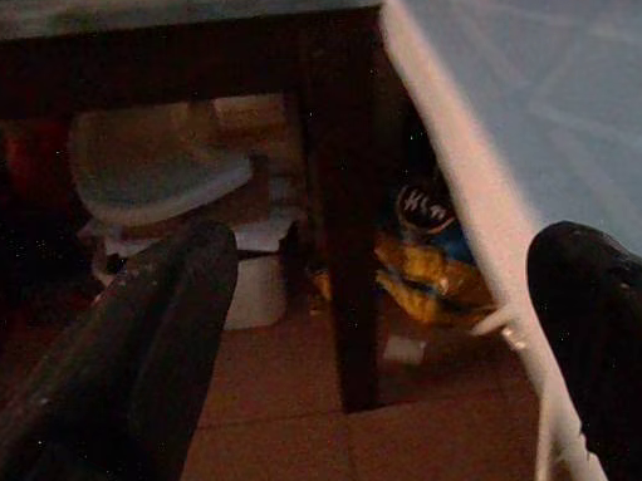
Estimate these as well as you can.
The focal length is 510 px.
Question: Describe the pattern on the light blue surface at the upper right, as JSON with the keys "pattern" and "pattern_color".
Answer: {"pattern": "crossing lines", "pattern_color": "pale white"}

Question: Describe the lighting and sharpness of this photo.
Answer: The photo is dim and blurry, with the area under the table especially dark.

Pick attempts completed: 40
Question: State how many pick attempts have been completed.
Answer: 40 pick attempts have been completed.

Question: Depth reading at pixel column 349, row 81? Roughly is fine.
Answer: It's about 43cm away.

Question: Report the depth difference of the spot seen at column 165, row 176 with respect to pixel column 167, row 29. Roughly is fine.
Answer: 53cm farther.

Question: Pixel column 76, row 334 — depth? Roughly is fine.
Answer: It's 7cm away.

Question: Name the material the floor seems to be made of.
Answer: Reddish-brown tiles

